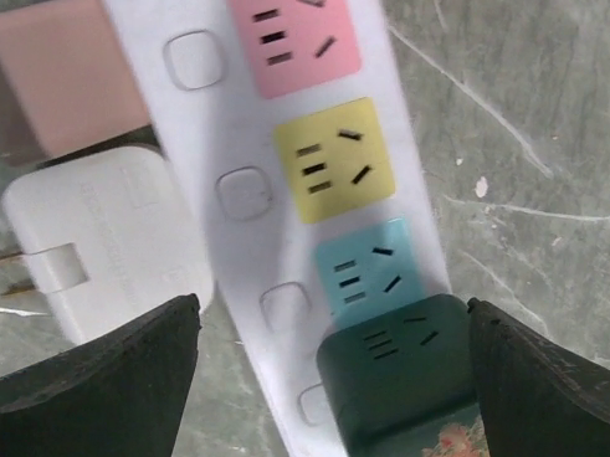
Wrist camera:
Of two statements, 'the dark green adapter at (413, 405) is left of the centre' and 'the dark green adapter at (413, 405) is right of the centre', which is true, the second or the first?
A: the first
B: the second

B

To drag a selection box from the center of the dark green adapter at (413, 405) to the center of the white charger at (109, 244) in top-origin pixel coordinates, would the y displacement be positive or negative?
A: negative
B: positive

A

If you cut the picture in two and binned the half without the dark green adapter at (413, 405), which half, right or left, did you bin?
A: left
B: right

A

